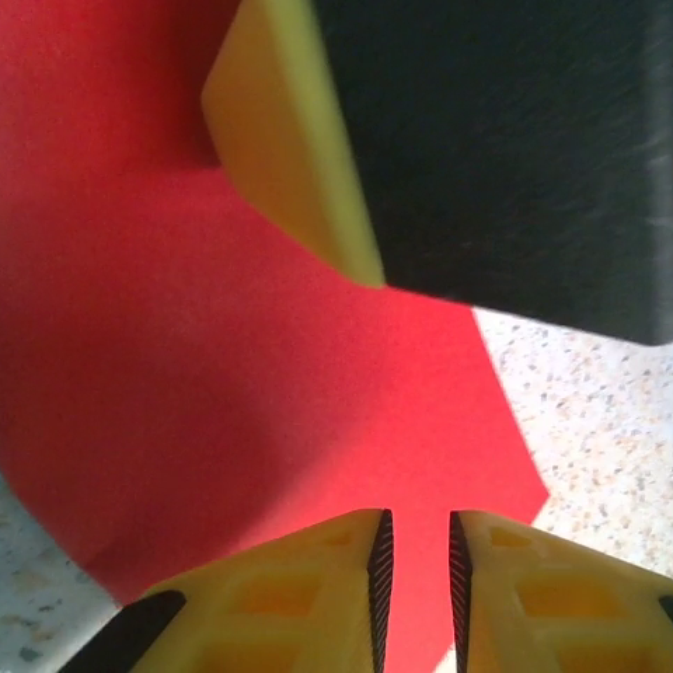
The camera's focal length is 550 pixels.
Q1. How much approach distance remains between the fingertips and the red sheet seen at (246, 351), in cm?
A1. 2.0 centimeters

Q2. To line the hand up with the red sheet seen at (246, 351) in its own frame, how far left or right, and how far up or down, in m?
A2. left: 0.032 meters, up: 0.025 meters

